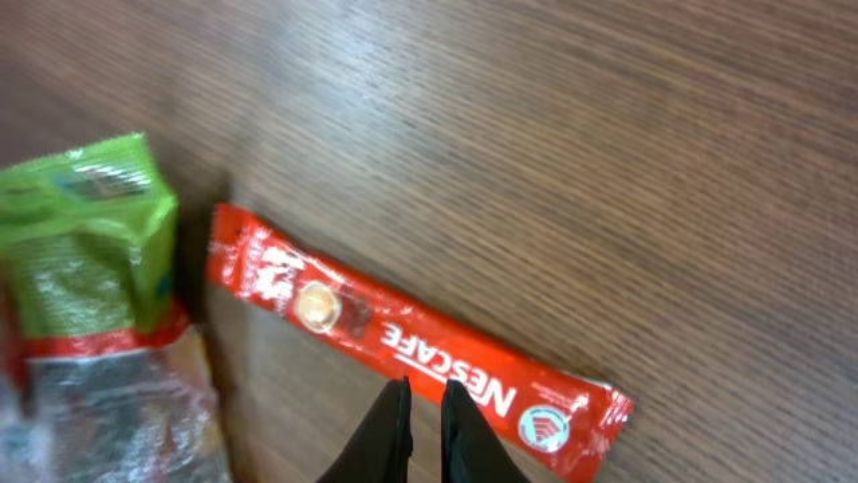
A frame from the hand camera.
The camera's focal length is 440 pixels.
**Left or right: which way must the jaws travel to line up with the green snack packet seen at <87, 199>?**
Easy: left.

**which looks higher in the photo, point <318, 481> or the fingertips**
In the photo, the fingertips appear higher than point <318, 481>.

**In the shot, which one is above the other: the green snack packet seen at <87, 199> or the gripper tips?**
In the shot, the green snack packet seen at <87, 199> is above the gripper tips.

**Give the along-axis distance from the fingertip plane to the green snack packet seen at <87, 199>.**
79 millimeters or so.

